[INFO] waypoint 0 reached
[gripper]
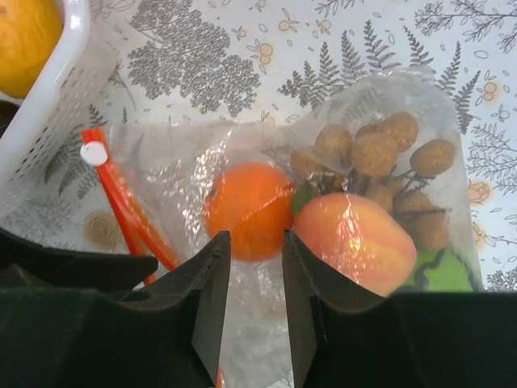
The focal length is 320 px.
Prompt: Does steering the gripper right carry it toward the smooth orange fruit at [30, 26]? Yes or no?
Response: no

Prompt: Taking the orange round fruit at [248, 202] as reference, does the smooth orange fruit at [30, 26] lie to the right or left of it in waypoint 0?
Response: left

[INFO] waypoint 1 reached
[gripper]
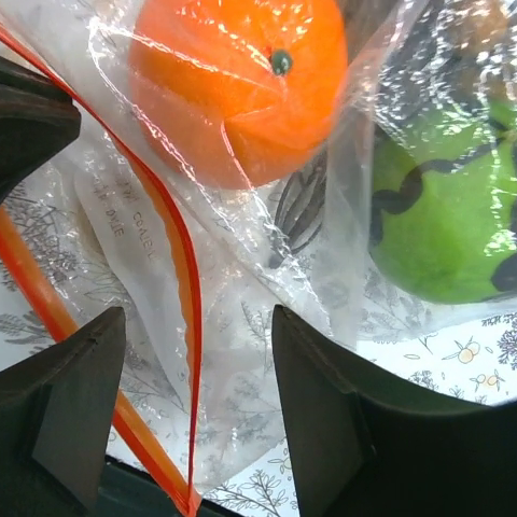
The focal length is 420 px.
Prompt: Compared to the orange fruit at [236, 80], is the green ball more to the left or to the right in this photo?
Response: right

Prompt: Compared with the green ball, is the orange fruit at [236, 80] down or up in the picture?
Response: up

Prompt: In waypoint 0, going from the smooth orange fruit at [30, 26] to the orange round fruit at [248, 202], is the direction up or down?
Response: down

